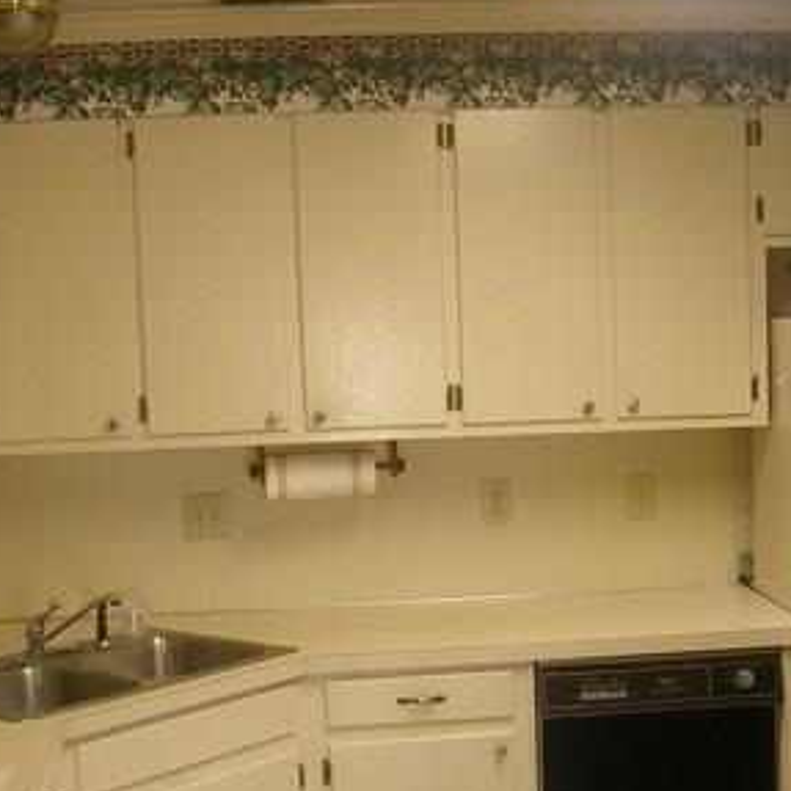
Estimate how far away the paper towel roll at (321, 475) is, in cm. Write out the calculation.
Endpoints: (263, 478), (378, 473)
Actual span ≈ 29.5 cm
Apparent span = √((378 − 263)² + (478 − 473)²) = 115 px
Focal length ≈ 1550 px
Depth = focal length × actual span ÷ apparent span = 1550 × 29.5 ÷ 115 = 397.6 cm
